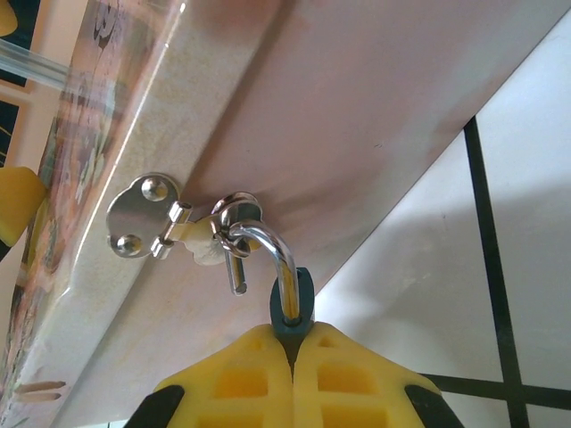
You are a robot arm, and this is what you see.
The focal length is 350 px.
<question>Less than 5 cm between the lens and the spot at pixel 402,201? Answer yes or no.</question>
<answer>no</answer>
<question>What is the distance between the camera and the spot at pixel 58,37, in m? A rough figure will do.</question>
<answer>Looks like 0.67 m.</answer>
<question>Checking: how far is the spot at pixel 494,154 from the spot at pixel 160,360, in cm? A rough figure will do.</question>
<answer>Roughly 13 cm.</answer>
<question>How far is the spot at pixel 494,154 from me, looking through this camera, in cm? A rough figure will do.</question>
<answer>Depth: 10 cm.</answer>
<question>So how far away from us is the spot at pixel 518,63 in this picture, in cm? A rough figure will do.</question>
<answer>About 9 cm.</answer>
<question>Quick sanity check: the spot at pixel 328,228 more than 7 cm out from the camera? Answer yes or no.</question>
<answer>yes</answer>
